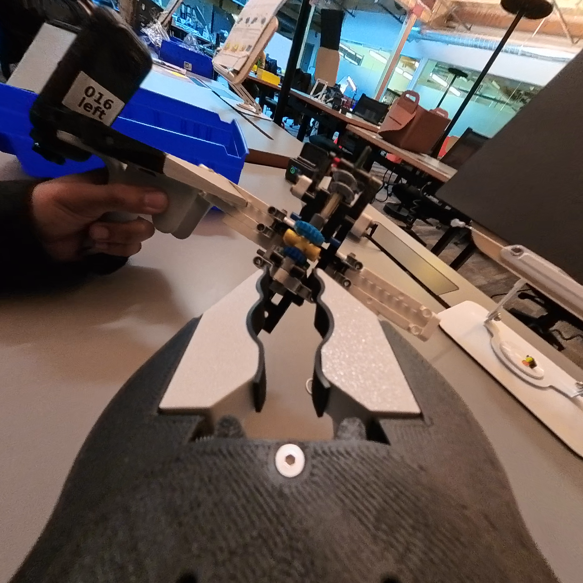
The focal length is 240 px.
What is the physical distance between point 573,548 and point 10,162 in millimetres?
731

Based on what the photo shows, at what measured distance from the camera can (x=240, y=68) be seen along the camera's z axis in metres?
0.87

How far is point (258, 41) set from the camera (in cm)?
84.5

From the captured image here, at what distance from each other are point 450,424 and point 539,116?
0.44 meters

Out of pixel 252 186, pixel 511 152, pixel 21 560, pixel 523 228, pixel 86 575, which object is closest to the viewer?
pixel 86 575

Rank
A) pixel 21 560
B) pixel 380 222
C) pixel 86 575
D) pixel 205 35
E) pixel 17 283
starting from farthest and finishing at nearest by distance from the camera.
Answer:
1. pixel 205 35
2. pixel 380 222
3. pixel 17 283
4. pixel 21 560
5. pixel 86 575

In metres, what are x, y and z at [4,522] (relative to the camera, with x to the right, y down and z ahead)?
(-0.144, 0.116, 0.123)

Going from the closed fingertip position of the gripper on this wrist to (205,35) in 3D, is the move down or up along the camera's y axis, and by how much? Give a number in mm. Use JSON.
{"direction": "up", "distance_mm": 4382}

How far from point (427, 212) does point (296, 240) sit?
209.4cm

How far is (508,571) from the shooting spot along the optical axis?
38 millimetres

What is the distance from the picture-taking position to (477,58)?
485.4 centimetres

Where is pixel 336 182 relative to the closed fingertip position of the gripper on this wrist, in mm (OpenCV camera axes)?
(30, -58, 10)

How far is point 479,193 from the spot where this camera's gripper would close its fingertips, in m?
0.33

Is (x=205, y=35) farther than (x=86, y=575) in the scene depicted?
Yes

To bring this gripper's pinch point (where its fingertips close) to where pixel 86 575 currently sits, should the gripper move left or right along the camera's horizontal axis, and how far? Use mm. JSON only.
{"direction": "left", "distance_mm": 31}

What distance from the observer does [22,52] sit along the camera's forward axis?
4.236 ft

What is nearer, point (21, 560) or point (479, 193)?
point (21, 560)

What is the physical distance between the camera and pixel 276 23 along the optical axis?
31.78 inches

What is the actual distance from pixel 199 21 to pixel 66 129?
6.26m

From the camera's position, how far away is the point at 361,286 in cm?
18.5

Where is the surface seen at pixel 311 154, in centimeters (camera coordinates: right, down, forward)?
(5.2, -35.7, 63.8)

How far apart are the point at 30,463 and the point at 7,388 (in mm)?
55

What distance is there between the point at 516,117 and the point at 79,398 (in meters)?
0.55

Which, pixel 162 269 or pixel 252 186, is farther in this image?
pixel 252 186

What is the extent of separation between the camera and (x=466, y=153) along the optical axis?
6.861ft

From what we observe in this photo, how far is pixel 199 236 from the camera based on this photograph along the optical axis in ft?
1.15

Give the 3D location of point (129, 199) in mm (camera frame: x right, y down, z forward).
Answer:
(-125, -71, 188)
